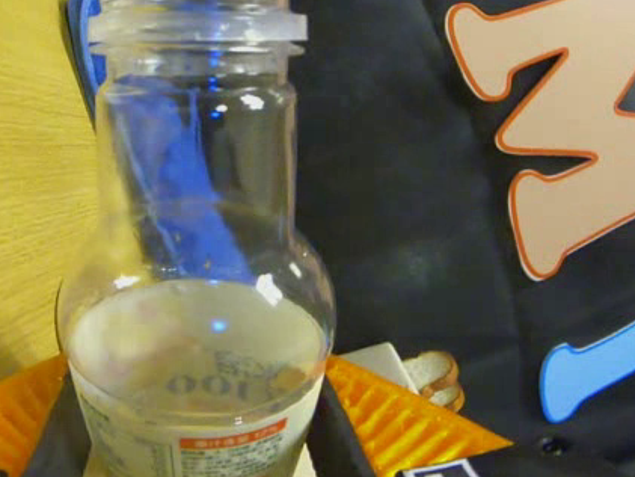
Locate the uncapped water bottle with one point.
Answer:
(195,252)

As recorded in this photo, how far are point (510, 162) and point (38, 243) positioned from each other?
0.512 meters

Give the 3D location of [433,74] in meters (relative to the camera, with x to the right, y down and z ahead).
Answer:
(0.145, -0.209, 0.532)

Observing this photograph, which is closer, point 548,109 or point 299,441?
point 299,441

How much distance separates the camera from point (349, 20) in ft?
1.713

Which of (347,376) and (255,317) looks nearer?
(255,317)

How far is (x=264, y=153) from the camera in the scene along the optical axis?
0.090m

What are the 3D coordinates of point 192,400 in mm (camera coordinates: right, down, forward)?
(-23, 39, 92)

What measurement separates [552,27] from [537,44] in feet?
0.122

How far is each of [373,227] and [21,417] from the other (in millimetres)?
502

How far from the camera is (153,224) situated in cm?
8.9

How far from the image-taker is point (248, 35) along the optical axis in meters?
0.077

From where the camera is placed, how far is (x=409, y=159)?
0.555m

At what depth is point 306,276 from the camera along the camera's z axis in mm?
106

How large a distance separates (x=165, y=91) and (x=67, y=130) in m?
0.258

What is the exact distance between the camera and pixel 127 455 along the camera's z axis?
0.102 metres

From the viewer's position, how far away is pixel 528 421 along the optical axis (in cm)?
61.6

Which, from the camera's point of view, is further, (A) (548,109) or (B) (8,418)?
(A) (548,109)
